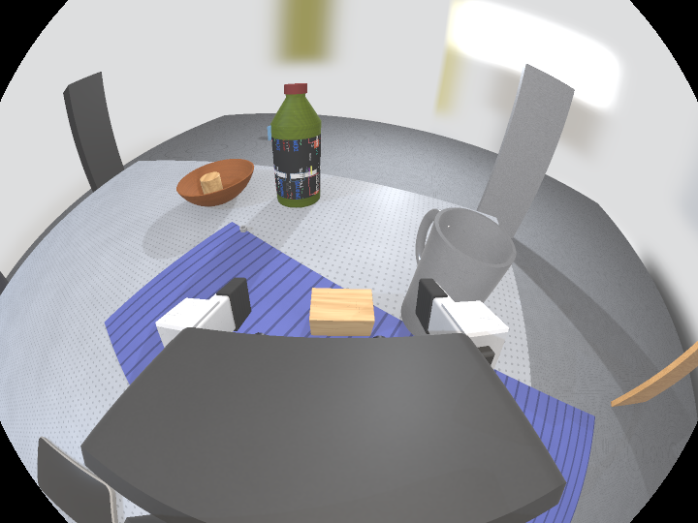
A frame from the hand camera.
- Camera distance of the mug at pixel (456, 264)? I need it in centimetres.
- about 14cm
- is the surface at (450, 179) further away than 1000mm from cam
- yes
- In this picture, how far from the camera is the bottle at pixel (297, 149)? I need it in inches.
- about 11in
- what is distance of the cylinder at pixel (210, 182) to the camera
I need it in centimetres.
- about 33cm
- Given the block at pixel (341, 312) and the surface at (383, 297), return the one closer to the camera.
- the block at pixel (341, 312)
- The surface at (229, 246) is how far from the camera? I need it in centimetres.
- about 27cm
